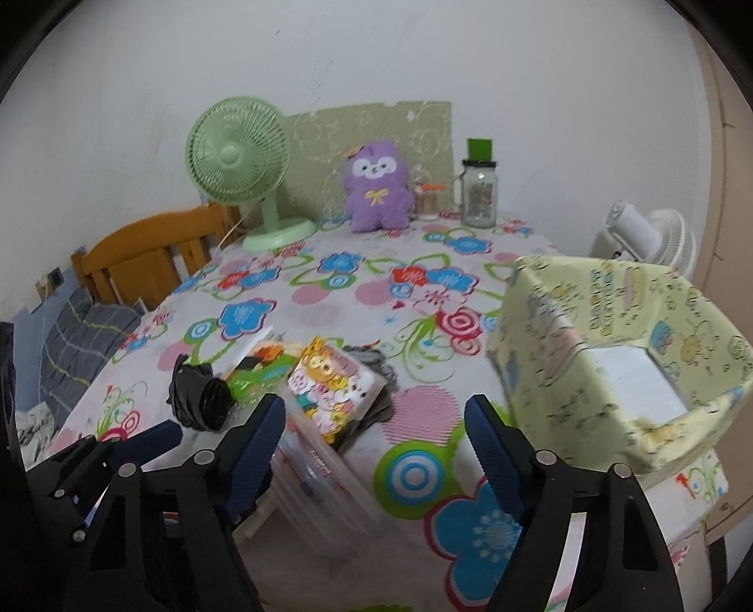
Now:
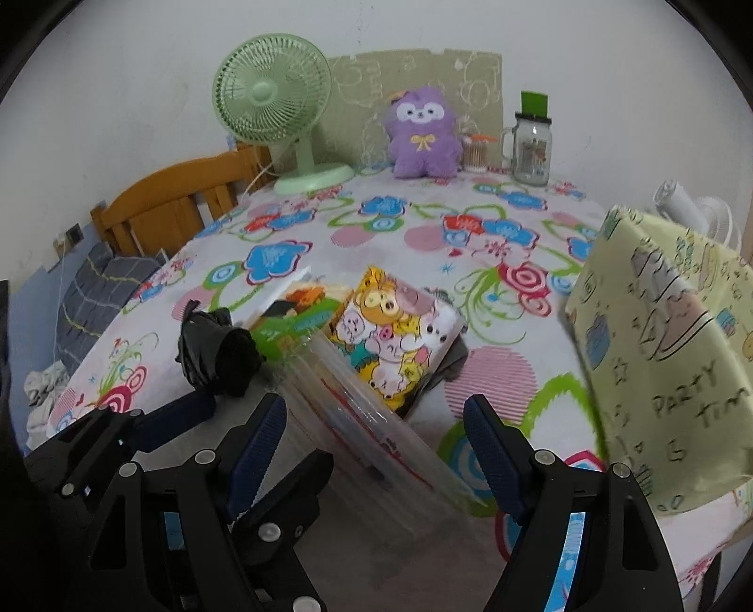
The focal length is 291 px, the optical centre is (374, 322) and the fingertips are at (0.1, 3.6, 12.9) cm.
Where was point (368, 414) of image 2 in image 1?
[311, 446]
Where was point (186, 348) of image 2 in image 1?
[176, 391]
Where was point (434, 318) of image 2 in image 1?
[357, 379]
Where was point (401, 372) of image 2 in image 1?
[332, 418]
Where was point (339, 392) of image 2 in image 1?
[291, 426]
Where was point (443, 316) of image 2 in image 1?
[364, 378]
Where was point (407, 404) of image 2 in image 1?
[338, 441]
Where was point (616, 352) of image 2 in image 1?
[522, 381]
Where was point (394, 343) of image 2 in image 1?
[328, 396]
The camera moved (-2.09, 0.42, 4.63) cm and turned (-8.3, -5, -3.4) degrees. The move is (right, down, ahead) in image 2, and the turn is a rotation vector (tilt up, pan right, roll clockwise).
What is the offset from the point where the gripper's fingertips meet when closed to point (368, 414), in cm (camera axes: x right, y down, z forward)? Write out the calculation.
In image 1: (311, 446)
Lens distortion: too large to triangulate
Depth ≈ 10.6 cm
Right of the camera = (x - centre x) × depth / focal length = (368 - 374) × 10.6 / 291 = -0.2 cm
Down from the camera = (y - centre y) × depth / focal length = (414 - 322) × 10.6 / 291 = 3.4 cm
Offset = (right, down, depth) - fingertips = (-0.2, 3.4, 10.6) - (0.1, 3.6, 12.9) = (-0.3, -0.2, -2.3) cm
Is that point where the fingertips would close? yes
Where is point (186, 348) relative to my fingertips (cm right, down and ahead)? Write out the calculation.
In image 1: (176, 391)
Lens distortion: too large to triangulate
Depth ≈ 14.4 cm
Right of the camera ≈ -11.0 cm
Down from the camera ≈ 1.5 cm
Offset = (right, down, depth) - fingertips = (-11.0, 1.5, 14.4) - (0.1, 3.6, 12.9) = (-11.1, -2.1, 1.5) cm
Is that point where the fingertips would close? no
